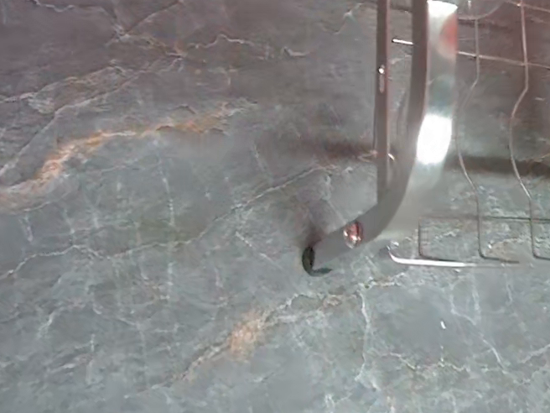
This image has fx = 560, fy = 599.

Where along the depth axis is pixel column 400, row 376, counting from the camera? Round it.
Approx. 31 centimetres.
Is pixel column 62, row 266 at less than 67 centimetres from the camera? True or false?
True.
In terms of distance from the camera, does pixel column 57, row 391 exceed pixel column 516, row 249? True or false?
False.
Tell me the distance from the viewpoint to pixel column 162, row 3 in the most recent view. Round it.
Approx. 31 centimetres.
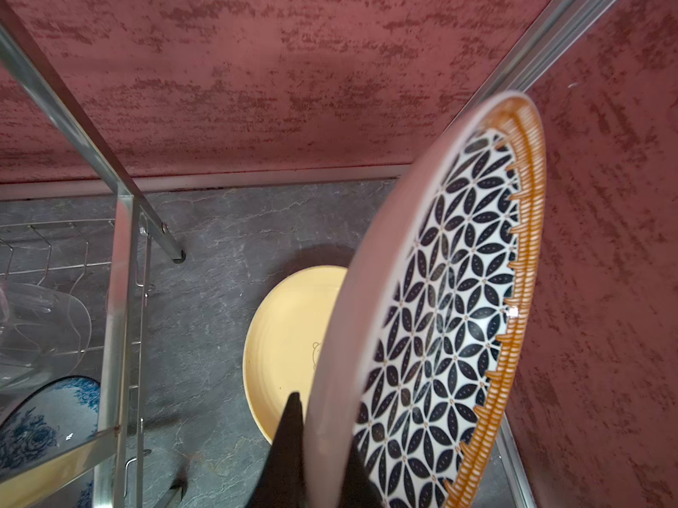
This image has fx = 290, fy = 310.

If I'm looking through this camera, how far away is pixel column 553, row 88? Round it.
Approx. 34 centimetres.
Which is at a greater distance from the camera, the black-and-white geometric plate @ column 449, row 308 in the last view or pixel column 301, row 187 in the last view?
Pixel column 301, row 187 in the last view.
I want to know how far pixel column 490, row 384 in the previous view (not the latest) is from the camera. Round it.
Approx. 32 centimetres.
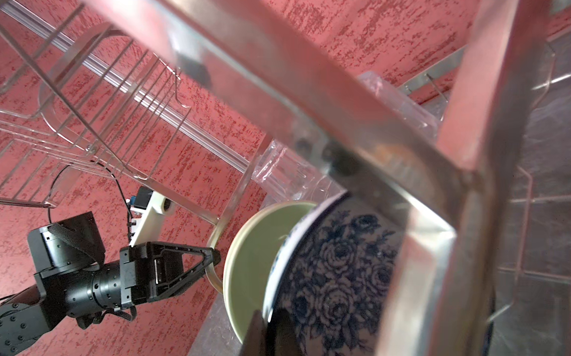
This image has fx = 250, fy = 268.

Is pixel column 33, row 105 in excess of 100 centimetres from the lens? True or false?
False.
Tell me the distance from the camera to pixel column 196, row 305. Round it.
Approx. 74 centimetres.
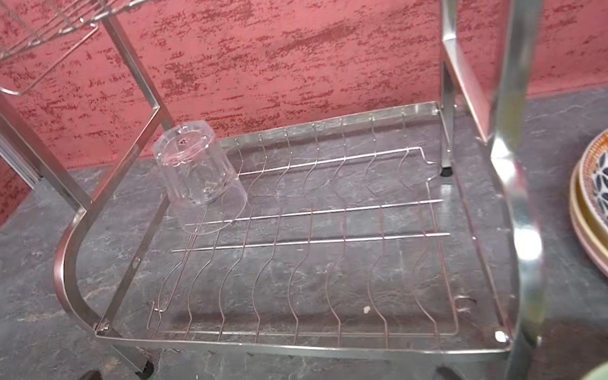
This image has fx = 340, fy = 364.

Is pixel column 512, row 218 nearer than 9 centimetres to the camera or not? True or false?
False.
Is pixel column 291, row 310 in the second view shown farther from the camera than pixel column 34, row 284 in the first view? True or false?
True.
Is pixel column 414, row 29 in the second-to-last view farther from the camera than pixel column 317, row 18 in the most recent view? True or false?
False.
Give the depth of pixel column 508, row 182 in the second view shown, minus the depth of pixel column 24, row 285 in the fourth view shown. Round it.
-29 centimetres.
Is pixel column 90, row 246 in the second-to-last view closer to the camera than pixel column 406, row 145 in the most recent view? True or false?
True.
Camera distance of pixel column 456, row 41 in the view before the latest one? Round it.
Approx. 31 centimetres.
